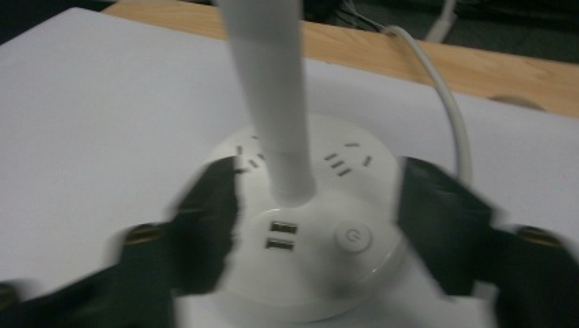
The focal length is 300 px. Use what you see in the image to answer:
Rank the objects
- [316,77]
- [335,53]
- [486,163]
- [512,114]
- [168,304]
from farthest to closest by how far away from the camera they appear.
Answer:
1. [335,53]
2. [316,77]
3. [512,114]
4. [486,163]
5. [168,304]

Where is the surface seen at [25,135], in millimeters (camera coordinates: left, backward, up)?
(226, -253, 24)

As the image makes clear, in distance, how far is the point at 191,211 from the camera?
70 millimetres

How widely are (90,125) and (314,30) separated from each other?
0.828 ft

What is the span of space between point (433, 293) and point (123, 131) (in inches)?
9.65

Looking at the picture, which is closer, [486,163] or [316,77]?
[486,163]

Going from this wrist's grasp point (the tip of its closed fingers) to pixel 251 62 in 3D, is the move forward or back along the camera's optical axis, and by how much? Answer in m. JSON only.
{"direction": "back", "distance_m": 0.024}

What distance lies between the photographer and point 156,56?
311 millimetres

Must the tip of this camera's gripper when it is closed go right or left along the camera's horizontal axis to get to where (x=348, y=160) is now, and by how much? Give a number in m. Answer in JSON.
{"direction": "right", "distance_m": 0.024}

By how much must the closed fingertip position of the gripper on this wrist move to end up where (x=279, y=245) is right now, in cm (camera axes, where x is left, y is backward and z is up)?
(1.3, -2.4, -3.1)

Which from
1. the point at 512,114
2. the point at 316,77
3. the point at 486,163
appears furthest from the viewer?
the point at 316,77

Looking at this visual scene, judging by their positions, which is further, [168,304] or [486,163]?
[486,163]

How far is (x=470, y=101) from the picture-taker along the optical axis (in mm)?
221

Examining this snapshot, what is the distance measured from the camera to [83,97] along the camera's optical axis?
0.278 m

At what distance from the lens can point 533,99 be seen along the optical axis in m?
0.244

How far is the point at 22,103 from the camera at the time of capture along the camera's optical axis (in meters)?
0.284

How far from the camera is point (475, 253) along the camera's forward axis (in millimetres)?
64

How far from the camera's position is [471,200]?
0.070 m

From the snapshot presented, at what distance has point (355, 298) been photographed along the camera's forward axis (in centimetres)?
12.5

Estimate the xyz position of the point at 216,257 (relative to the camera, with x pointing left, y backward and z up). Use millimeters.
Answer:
(18, -74, -24)

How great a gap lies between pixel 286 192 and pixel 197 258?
0.247 ft

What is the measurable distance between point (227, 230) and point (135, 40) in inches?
13.44

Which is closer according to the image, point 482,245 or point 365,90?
point 482,245

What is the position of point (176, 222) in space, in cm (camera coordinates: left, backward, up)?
(2.6, -6.8, -1.3)

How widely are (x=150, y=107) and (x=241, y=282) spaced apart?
0.192 metres

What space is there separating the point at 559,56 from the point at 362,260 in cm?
161.0

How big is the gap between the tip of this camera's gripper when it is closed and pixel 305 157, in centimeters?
1.9
